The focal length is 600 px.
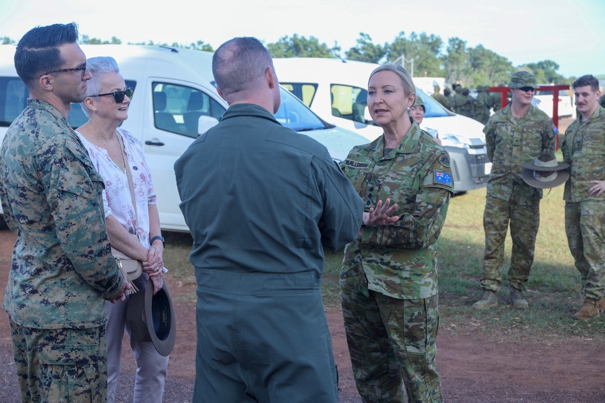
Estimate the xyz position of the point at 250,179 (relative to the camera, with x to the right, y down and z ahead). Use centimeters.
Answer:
(-18, -7, 205)

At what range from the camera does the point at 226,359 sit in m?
2.14

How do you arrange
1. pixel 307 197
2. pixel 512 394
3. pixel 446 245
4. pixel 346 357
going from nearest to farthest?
pixel 307 197, pixel 512 394, pixel 346 357, pixel 446 245

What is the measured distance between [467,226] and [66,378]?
26.4 feet

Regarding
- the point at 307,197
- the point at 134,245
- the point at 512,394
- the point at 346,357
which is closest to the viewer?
the point at 307,197

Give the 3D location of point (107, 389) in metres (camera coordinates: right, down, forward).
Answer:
(-1.02, 0.99, 3.16)

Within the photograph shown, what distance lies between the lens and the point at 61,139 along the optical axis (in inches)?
90.9

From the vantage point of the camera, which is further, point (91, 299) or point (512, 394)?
point (512, 394)

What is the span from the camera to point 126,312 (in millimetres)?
3162

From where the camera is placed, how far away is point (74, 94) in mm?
2498

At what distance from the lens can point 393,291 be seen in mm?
3002

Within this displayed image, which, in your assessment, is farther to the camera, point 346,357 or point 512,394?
point 346,357

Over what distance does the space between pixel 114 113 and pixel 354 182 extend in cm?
134

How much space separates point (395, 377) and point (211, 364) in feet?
4.65

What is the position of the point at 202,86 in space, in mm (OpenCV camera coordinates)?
(-1237, -1420, 7449)

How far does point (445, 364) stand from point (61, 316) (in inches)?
130

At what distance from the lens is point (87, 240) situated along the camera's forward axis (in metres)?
2.34

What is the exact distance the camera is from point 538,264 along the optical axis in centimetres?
745

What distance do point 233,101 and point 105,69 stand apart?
1331 mm

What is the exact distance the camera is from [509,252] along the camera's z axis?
7941 millimetres

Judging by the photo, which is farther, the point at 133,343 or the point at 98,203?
the point at 133,343

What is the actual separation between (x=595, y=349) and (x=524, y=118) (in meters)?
2.37

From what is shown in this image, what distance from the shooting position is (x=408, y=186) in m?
3.02
